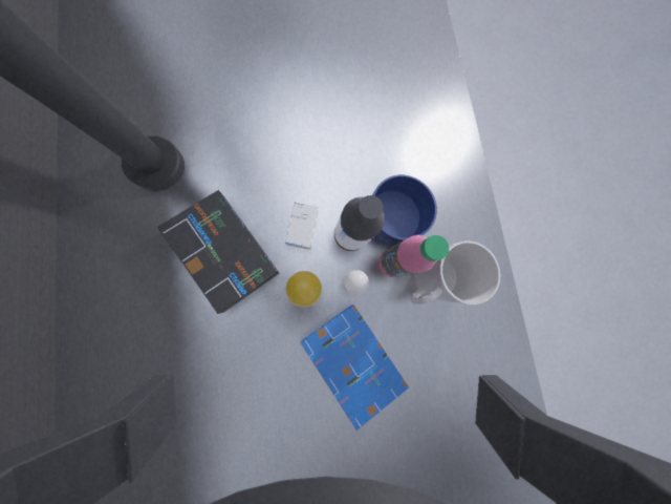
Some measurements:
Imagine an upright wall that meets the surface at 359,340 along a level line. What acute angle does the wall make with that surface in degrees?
approx. 90 degrees
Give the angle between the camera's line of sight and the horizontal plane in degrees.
approx. 79 degrees
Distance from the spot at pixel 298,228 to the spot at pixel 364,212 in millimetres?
approx. 156 mm
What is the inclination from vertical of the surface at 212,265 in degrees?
approx. 90 degrees
